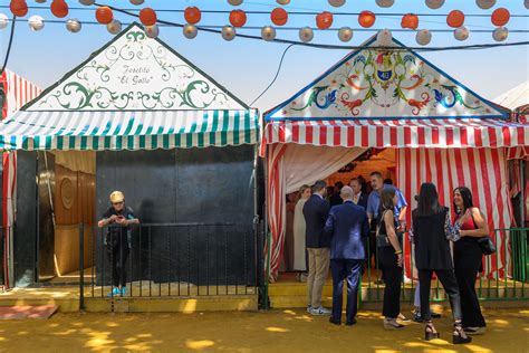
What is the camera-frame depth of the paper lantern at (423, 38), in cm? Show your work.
Edge pixels: (423, 29), (423, 45)
True size parallel to the image plane ~ 24.5 cm
Size in pixels = 45 - 29 = 16 px
Focal length ~ 550 px
Depth = focal length * true size / size in pixels = 550 * 24.5 / 16 = 842.2 cm
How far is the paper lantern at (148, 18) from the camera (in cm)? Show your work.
Edge pixels: (147, 7), (147, 26)
True size parallel to the image plane ~ 24.7 cm
Size in pixels = 26 - 7 = 19 px
Depth = focal length * true size / size in pixels = 550 * 24.7 / 19 = 715.0 cm
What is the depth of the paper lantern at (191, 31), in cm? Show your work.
Edge pixels: (182, 31), (197, 31)
True size parallel to the image plane ~ 22.1 cm
Size in pixels = 197 - 182 = 15 px
Depth = focal length * true size / size in pixels = 550 * 22.1 / 15 = 810.3 cm
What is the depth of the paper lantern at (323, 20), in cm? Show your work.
Edge pixels: (324, 11), (324, 29)
True size parallel to the image plane ~ 25.4 cm
Size in pixels = 29 - 11 = 18 px
Depth = focal length * true size / size in pixels = 550 * 25.4 / 18 = 776.1 cm
